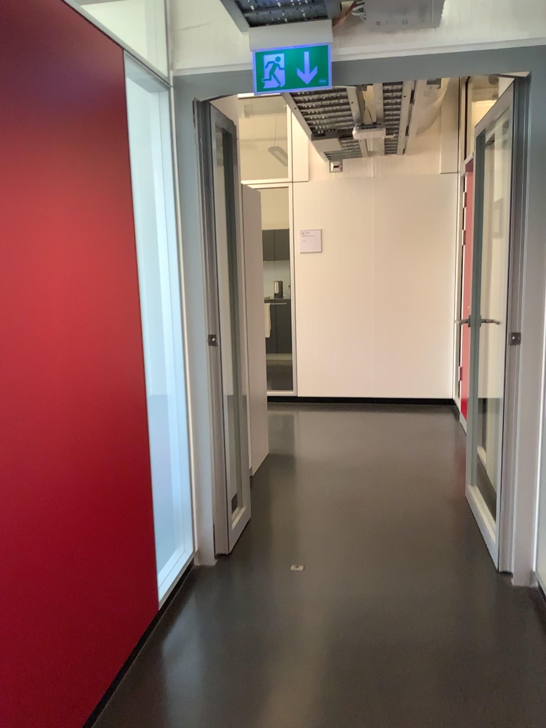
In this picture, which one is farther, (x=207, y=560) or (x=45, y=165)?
(x=207, y=560)

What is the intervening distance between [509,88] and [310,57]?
2.69ft

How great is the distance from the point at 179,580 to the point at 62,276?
155cm

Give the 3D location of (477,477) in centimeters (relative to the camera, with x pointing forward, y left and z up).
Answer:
(296, -99, -57)

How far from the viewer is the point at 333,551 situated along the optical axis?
2.95 m

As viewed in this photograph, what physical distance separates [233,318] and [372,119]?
1.68m

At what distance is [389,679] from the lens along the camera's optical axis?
81.0 inches

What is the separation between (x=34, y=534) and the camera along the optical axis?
1552 millimetres

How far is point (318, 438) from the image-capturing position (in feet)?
16.0

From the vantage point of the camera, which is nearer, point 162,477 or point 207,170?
point 162,477

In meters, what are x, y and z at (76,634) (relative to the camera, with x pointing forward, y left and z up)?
(1.77, 0.58, -0.79)

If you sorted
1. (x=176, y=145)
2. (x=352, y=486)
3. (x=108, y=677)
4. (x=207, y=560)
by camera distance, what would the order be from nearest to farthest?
(x=108, y=677) → (x=176, y=145) → (x=207, y=560) → (x=352, y=486)

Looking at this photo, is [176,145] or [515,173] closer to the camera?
[515,173]

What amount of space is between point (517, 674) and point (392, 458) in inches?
88.5

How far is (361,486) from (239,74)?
2.45m

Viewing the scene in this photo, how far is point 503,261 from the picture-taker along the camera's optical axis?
2.51 m

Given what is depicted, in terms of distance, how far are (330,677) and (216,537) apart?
39.6 inches

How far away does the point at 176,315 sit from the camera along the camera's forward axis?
2.67 m

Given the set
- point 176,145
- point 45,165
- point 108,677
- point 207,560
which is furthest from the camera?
point 207,560

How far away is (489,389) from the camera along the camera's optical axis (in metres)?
2.66

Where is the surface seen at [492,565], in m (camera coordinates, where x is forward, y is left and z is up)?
(2.76, -0.99, -0.93)

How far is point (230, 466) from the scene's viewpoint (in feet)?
10.3

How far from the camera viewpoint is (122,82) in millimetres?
2082
